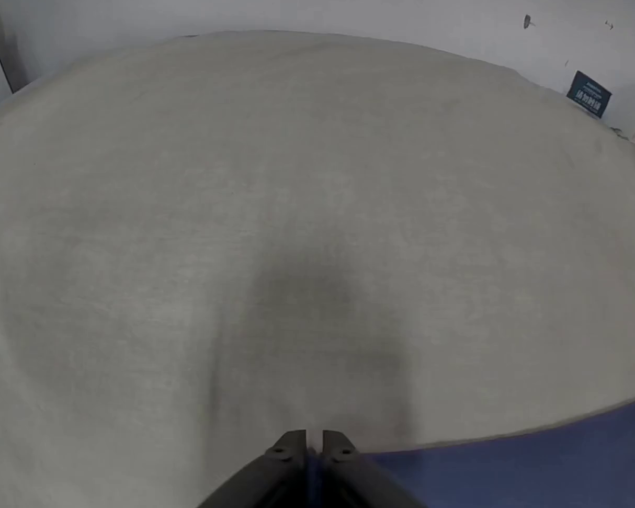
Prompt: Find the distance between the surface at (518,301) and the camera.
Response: The surface at (518,301) has a depth from the camera of 14.7 cm.

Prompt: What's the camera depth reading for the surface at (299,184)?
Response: The estimated depth of the surface at (299,184) from the camera is 18.7 cm.

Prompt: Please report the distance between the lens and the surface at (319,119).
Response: The depth of the surface at (319,119) is 24.4 cm.

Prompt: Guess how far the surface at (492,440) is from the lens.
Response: Seen from the camera, the surface at (492,440) lies at a depth of 10.2 cm.

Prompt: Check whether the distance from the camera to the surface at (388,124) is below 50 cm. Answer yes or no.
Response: yes

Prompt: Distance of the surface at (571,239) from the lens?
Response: The distance between the camera and the surface at (571,239) comes out to 18.8 cm.

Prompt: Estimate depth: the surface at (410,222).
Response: From the viewpoint of this photo, the surface at (410,222) is 17.4 cm away.

